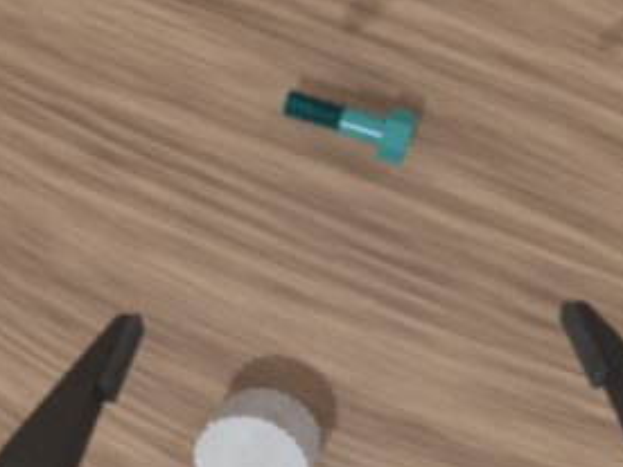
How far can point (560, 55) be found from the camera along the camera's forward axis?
200 millimetres

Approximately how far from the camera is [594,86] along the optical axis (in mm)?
199

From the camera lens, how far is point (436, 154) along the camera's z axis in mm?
213

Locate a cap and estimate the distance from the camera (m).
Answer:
(258, 452), 0.217 m

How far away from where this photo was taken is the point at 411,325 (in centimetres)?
22.5

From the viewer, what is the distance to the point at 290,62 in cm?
21.7

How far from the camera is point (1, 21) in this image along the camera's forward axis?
23.6 cm

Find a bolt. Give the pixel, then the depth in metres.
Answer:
(355, 122), 0.204 metres

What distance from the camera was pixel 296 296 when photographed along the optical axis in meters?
0.23

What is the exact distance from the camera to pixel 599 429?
220mm
